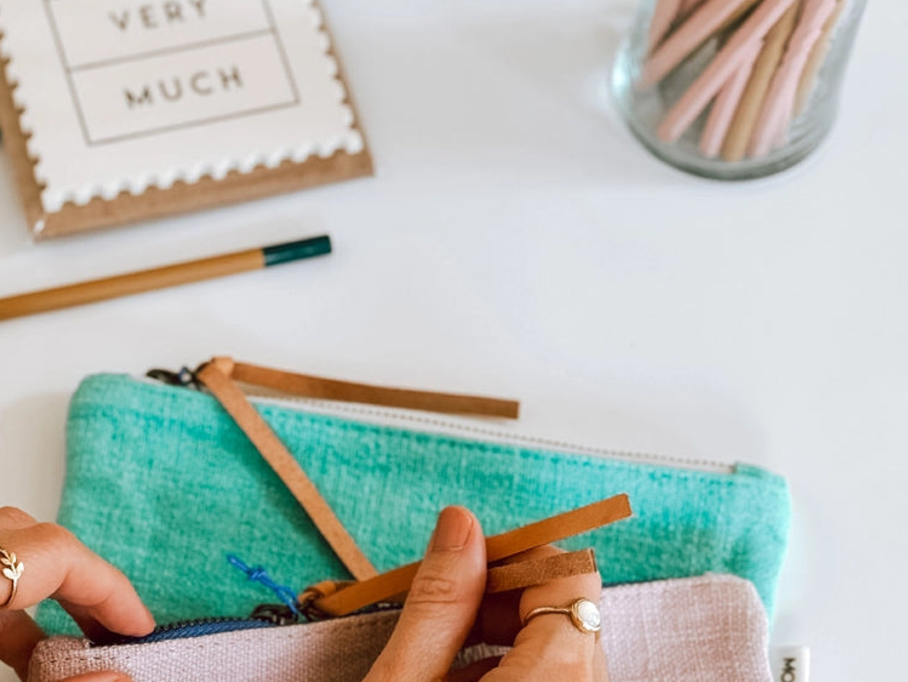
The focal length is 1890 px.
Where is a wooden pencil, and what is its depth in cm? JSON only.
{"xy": [46, 299], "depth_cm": 59.8}
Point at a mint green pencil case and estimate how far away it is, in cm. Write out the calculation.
Location: (375, 486)
Edges: (64, 486), (784, 511)
Size in the image = sqrt((784 - 64)^2 + (511 - 486)^2) = 720 px
Real size: about 21.5 cm
Depth = focal length * real size / size in the image = 1890 * 21.5 / 720 = 56.4 cm
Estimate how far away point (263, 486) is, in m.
0.568
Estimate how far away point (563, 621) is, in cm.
48.9
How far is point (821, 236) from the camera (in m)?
0.623
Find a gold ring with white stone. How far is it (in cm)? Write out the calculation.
Location: (572, 612)
Edges: (525, 614), (600, 617)
Size in the image = sqrt((600 - 525)^2 + (617 - 614)^2) = 75 px
Real size: about 2.0 cm
Depth = focal length * real size / size in the image = 1890 * 2.0 / 75 = 50.4 cm
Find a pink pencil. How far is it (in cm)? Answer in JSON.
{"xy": [801, 50], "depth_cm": 57.1}
